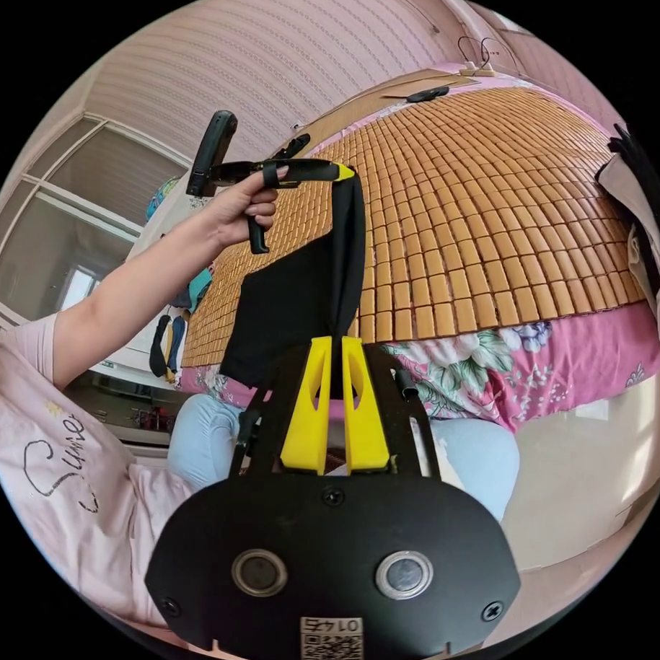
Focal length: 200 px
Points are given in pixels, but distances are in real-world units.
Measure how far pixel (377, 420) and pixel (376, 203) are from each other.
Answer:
0.387 m.
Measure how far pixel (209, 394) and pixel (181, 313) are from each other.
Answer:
0.649 m.
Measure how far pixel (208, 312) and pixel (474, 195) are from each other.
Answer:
0.896 m.
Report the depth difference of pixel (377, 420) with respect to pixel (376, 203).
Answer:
-0.267 m.
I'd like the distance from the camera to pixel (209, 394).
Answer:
0.594 m.
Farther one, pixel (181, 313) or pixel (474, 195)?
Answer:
Pixel (181, 313).
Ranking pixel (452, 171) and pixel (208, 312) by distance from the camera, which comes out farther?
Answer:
Pixel (208, 312).
